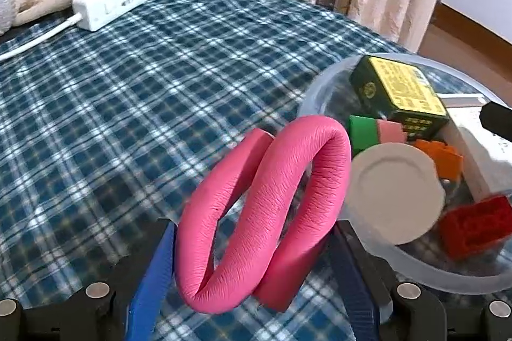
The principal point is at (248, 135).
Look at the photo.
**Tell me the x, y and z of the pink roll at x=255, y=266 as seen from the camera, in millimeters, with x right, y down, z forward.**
(1, 41, 102)

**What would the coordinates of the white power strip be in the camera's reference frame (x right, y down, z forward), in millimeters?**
(-178, -162, 344)

